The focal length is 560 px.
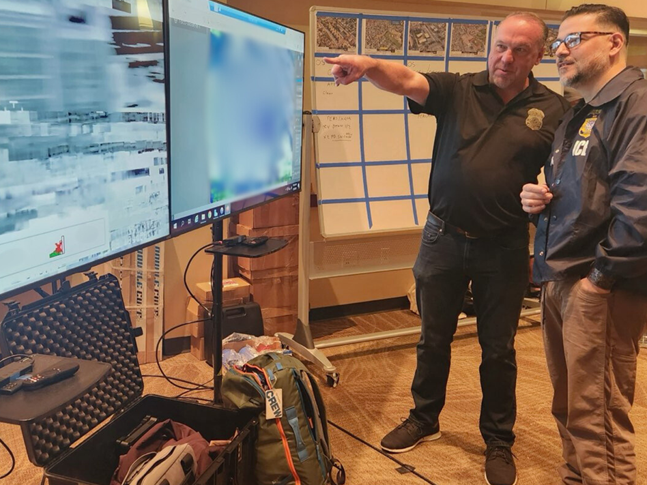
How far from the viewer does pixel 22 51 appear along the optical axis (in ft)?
3.50

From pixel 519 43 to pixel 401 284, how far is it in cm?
228

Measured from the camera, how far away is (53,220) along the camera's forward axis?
3.87 ft

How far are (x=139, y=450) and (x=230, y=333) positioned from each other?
1.26 metres

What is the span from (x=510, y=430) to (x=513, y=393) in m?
0.16

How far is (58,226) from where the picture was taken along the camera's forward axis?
47.0 inches

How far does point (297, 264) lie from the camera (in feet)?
10.6

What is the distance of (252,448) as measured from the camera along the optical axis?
6.34 ft

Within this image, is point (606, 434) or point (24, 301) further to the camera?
point (24, 301)

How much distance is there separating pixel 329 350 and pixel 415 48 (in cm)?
171

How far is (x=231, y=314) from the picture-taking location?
297 cm

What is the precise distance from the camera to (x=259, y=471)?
1953 mm

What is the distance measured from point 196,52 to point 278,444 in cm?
130

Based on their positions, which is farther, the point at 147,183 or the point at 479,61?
the point at 479,61

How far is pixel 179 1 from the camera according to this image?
5.19ft

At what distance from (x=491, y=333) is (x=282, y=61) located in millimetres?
1304

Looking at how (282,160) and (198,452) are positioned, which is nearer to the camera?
(198,452)

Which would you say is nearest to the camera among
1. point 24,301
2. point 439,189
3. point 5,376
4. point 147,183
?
point 5,376

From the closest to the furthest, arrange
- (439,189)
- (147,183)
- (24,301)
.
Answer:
(147,183) → (439,189) → (24,301)

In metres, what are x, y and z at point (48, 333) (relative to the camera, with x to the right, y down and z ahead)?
(-0.71, 0.23, 1.44)

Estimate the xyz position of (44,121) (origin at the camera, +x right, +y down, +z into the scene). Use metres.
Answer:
(-0.56, -0.24, 1.13)

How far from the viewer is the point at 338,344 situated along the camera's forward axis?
3.13 m

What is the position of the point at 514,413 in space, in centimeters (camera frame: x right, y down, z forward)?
(73, 66, 217)
